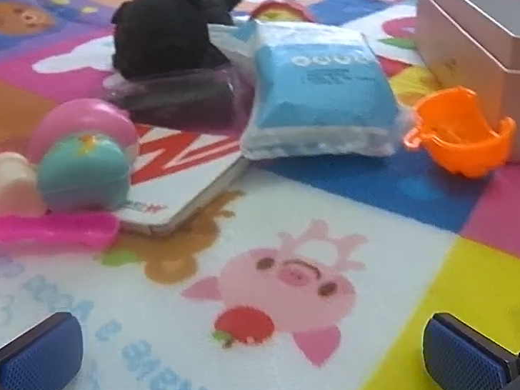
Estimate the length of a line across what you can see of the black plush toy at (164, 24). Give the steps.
True span ≈ 7.5 cm
Edges: (113, 32), (230, 15)
Span in the image = √((230 − 113)² + (32 − 15)²) = 118 px
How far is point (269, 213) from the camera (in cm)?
21.8
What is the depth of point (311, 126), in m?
0.234
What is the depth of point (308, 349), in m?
0.153
